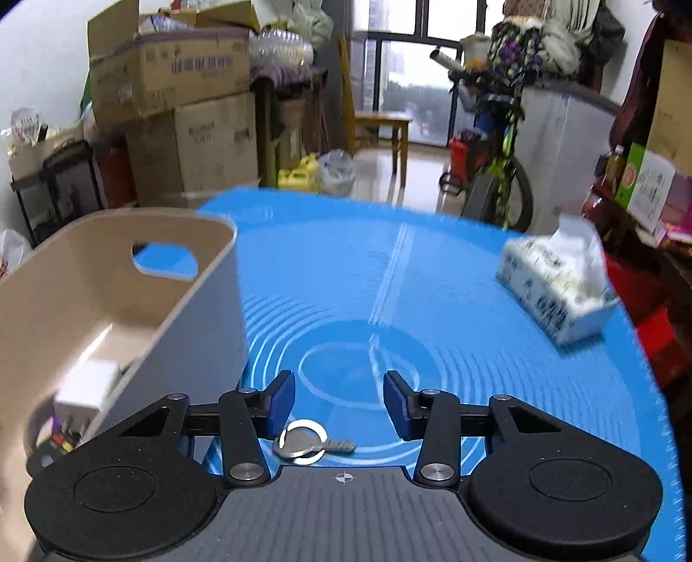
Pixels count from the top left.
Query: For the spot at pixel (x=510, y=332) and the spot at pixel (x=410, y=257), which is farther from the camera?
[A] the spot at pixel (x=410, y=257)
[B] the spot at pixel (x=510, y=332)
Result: A
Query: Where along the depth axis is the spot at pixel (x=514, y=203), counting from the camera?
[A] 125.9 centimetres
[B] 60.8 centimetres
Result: A
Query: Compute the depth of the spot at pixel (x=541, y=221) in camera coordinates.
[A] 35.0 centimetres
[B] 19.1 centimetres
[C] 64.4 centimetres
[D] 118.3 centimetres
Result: D
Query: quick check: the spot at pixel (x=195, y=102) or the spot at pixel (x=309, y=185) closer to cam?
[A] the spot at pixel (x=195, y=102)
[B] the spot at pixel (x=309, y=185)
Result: A
